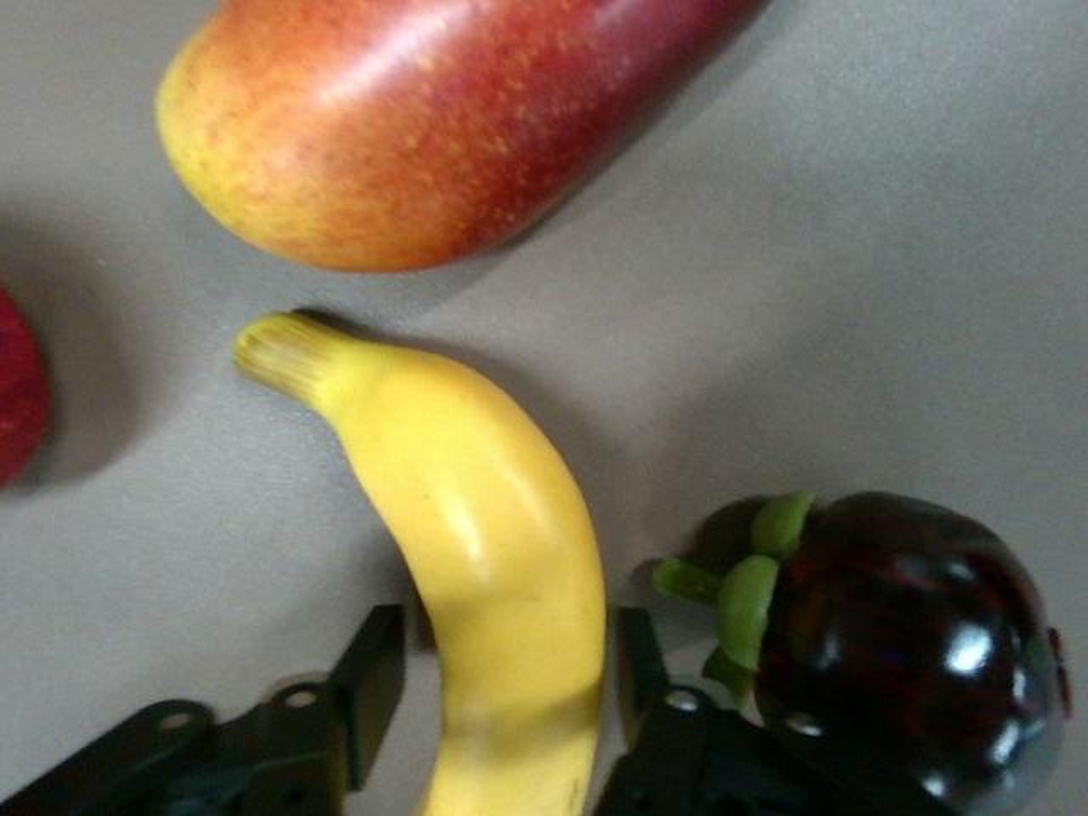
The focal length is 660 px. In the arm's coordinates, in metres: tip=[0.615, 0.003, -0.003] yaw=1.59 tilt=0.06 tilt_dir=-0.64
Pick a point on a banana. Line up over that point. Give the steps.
Banana: at (478, 500)
Spot straight below the gripper: (508, 664)
Error right in the image ≈ -0.001 m
Error up in the image ≈ 0.050 m
Image right, in the arm's axes = (cos(yaw), sin(yaw)) = (cos(1.59), sin(1.59)) = (-0.019, 1.000)
Image up, in the arm's axes = (-sin(yaw), cos(yaw)) = (-1.000, -0.019)
Move = error right × image right + error up × image up = -0.001 × (-0.019, 1.000) + 0.050 × (-1.000, -0.019) = (-0.050, -0.002) m
Target = tip + move = (0.615, 0.003) + (-0.050, -0.002) = (0.565, 0.001) m
Distance to move = √((-0.050)² + (-0.002)²) = 0.050 m
Lined up before the move (within 0.02 m)? 0.050 ≥ 0.02, so no
